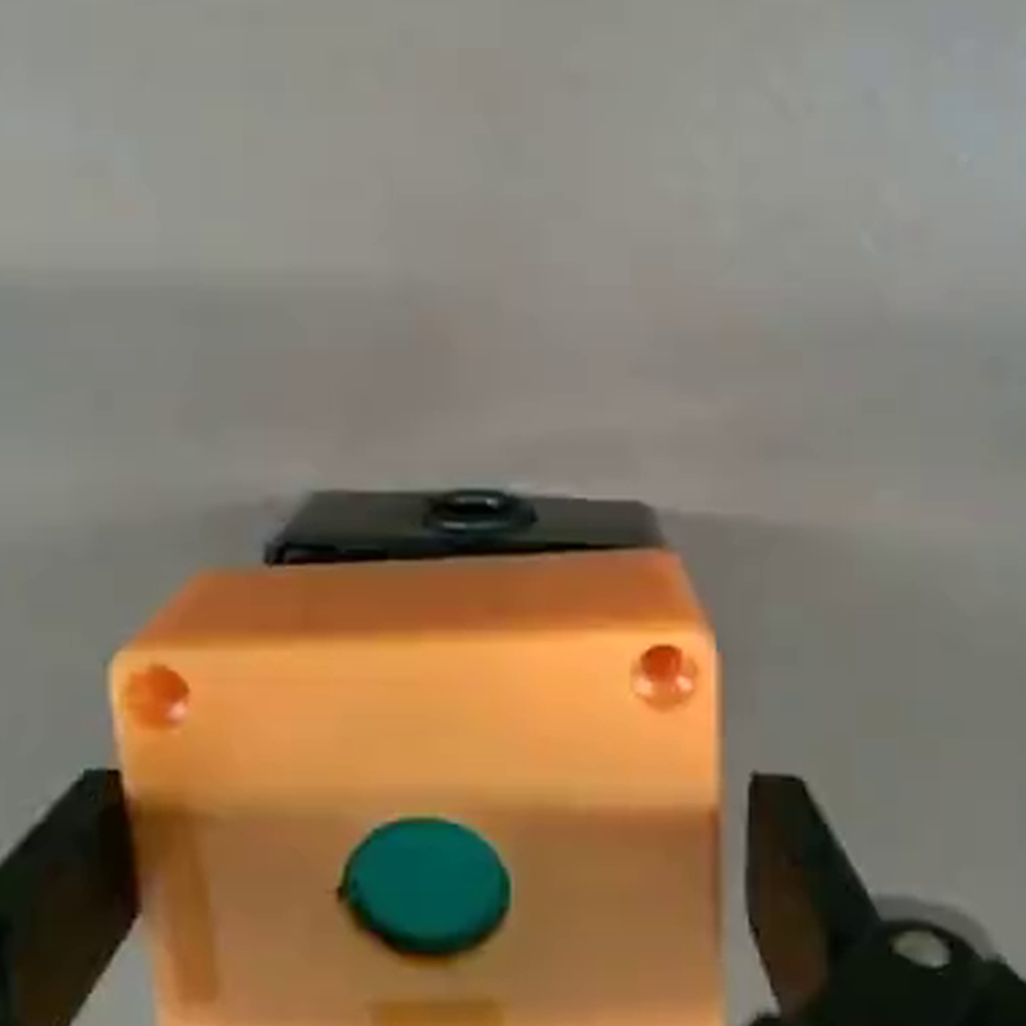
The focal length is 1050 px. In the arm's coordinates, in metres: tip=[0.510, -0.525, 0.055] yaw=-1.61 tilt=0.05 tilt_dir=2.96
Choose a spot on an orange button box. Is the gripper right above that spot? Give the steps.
Orange button box: at (424, 828)
Where the gripper would land: (450, 789)
Offset right in the image ≈ -0.001 m
Offset up in the image ≈ 0.007 m (as if seen from straight overhead; perspective puts the point's pixel below the landing spot)
Image right, in the arm's axes = (cos(yaw), sin(yaw)) = (cos(-1.61), sin(-1.61)) = (-0.039, -0.999)
Image up, in the arm's axes = (-sin(yaw), cos(yaw)) = (0.999, -0.039)
Move = offset right · image right + offset up · image up = -0.001 · (-0.039, -0.999) + 0.007 · (0.999, -0.039) = (0.007, 0.001) m
Goal = tip + move = (0.510, -0.525) + (0.007, 0.001) = (0.517, -0.524) m
Distance to move = √(0.007² + 0.001²) = 0.007 m
Lined up (within 0.02 m)? 0.007 < 0.02, so yes
